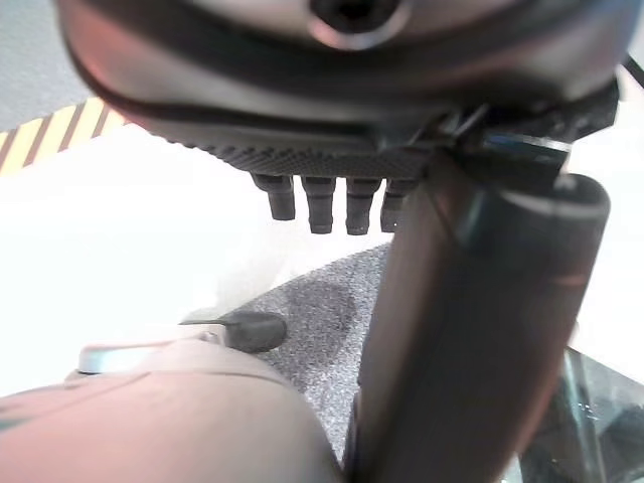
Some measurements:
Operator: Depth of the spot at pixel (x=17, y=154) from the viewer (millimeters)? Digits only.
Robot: 553
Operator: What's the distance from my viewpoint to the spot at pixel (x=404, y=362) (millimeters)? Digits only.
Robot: 69
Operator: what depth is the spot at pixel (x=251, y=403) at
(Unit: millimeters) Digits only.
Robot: 122
